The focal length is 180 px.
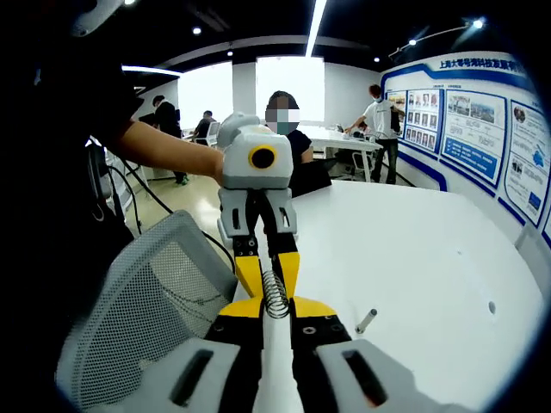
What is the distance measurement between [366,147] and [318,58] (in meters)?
3.370

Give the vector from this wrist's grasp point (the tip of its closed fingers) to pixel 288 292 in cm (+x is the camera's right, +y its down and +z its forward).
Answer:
(0.4, 0.2, 1.1)

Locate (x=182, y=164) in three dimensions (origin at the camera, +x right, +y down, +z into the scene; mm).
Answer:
(-157, -79, 261)

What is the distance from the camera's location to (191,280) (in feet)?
0.833

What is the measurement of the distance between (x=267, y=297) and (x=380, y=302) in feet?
0.809

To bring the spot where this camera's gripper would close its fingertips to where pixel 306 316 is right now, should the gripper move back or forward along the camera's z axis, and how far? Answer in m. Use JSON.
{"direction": "back", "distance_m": 0.043}

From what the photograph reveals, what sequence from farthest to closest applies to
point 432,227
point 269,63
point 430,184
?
point 269,63
point 430,184
point 432,227

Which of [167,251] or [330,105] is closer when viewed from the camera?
[167,251]

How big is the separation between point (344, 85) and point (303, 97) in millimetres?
1141

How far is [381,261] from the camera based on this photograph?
0.344 meters

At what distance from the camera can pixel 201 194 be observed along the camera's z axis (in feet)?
8.561

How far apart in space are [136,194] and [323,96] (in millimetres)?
4793

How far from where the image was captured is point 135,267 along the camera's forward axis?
0.175m

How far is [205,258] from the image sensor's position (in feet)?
0.927

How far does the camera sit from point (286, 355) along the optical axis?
0.195 meters

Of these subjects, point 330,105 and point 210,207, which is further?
point 330,105

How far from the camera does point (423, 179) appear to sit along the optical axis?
7.753 feet

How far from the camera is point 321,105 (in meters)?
3.901

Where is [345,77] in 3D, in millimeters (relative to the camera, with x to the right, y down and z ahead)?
(1689, -3405, 3421)

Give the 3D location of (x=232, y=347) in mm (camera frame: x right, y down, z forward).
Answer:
(-17, 49, 51)

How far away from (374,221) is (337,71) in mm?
4746

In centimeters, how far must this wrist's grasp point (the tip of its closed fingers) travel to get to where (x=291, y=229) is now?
7.3

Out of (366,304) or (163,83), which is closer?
(366,304)

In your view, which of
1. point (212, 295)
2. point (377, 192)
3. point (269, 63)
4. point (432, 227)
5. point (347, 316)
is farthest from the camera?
point (269, 63)

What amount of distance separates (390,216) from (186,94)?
572.6 centimetres

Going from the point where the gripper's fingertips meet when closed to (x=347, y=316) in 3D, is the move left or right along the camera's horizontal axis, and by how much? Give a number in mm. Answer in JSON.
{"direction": "right", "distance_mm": 107}

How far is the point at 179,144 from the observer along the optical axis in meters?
0.256
